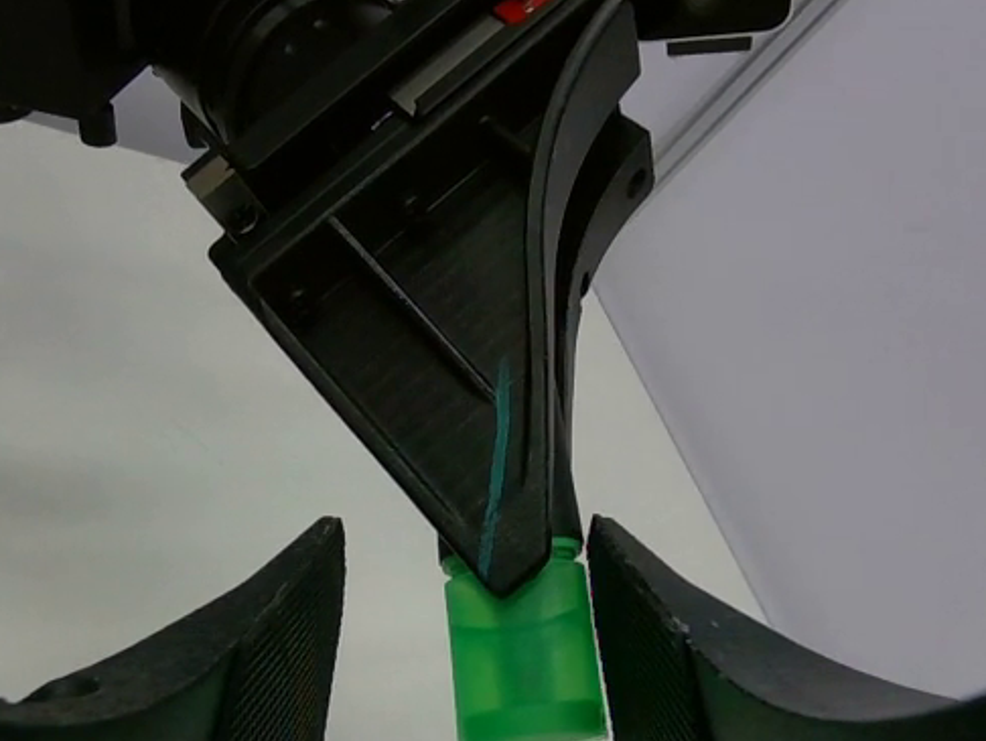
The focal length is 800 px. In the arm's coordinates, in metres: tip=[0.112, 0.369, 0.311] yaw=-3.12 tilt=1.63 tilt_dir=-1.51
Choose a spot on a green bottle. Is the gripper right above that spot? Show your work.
Green bottle: pixel (524, 662)
Going straight down, the gripper lands at: (462, 542)
Offset right in the image ~ 0.011 m
Offset up in the image ~ -0.023 m
Image right, in the arm's axes = (cos(yaw), sin(yaw)) = (cos(-3.12), sin(-3.12)) = (-1.000, -0.022)
Image up, in the arm's axes = (-sin(yaw), cos(yaw)) = (0.022, -1.000)
Move = offset right * image right + offset up * image up = 0.011 * (-1.000, -0.022) + (-0.023) * (0.022, -1.000) = (-0.012, 0.023) m
New position = tip + move = (0.112, 0.369) + (-0.012, 0.023) = (0.100, 0.392) m
Distance to move = sqrt((-0.012)**2 + 0.023**2) = 0.026 m
Lined up (within 0.02 m)? 0.026 >= 0.02, so no
